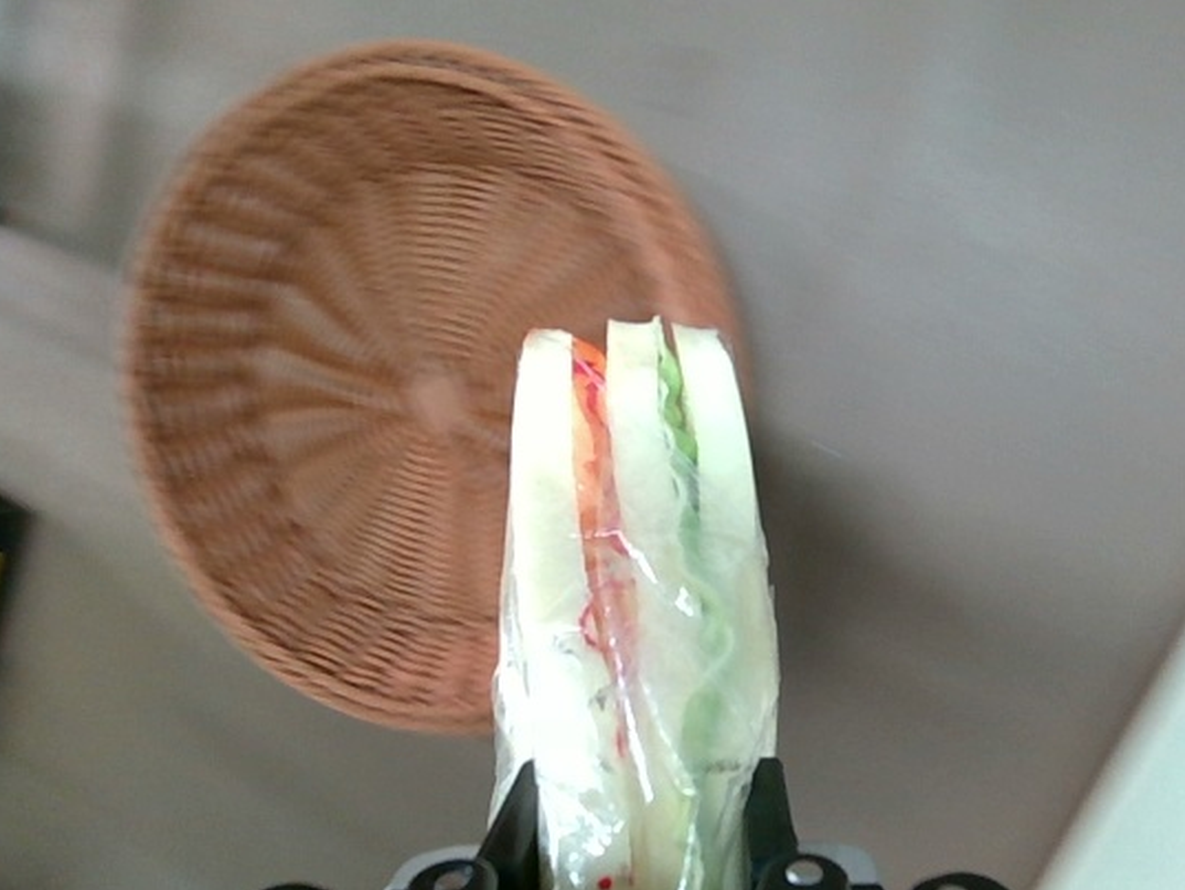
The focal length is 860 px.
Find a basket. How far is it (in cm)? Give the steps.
Position in the image: (358, 248)
Endpoints: (223, 623), (562, 90)
Apparent size = √((562 − 223)² + (623 − 90)²) = 632 px
Physical size ≈ 28.4 cm
Distance = focal length × physical size ÷ apparent size = 860 × 28.4 ÷ 632 = 38.6 cm
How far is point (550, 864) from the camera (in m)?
0.128
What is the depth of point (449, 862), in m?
0.117
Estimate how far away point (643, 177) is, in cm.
32.5
